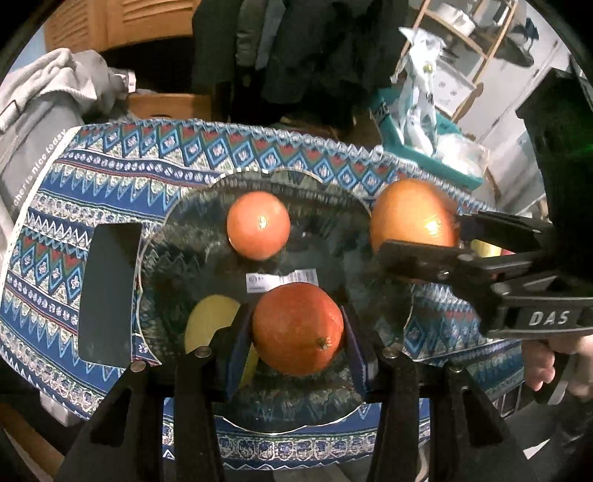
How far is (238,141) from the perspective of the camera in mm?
272

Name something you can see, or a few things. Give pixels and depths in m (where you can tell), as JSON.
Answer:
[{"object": "small deep-orange fruit", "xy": [298, 329], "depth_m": 0.092}, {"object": "barcode label", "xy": [281, 279]}, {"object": "yellow fruit", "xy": [208, 322], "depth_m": 0.148}, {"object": "glass bowl", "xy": [178, 230]}]

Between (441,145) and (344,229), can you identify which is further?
(441,145)

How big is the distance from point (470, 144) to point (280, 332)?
67.3 centimetres

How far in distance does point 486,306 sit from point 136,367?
12.9 cm

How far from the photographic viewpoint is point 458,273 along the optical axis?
0.08 metres

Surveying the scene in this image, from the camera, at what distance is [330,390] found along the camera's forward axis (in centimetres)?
19.1

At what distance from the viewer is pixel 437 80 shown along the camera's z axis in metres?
0.46

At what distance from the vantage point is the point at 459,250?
84 millimetres

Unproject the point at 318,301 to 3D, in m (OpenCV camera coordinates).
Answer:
(0.011, 0.023, 0.101)

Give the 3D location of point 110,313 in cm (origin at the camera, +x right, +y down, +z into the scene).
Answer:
(-18.7, 6.5, 16.7)

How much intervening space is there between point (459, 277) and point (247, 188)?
0.23 m

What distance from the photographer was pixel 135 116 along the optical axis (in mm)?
538

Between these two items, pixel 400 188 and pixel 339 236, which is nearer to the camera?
pixel 400 188

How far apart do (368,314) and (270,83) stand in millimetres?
457

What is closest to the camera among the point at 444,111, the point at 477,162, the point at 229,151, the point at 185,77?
the point at 229,151

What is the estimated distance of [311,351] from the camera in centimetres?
9.0

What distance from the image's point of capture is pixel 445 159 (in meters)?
0.47
